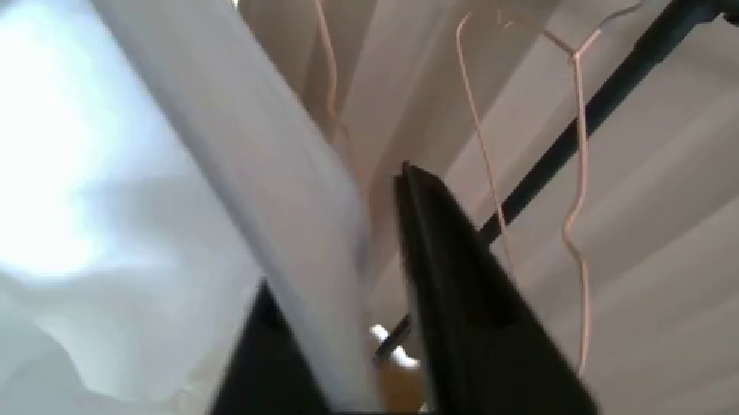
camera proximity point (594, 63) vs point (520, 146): point (594, 63)
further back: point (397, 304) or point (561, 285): point (397, 304)
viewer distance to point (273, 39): 0.721m
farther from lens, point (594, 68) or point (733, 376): point (733, 376)
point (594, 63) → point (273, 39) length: 0.448m
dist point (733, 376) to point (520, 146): 0.781m
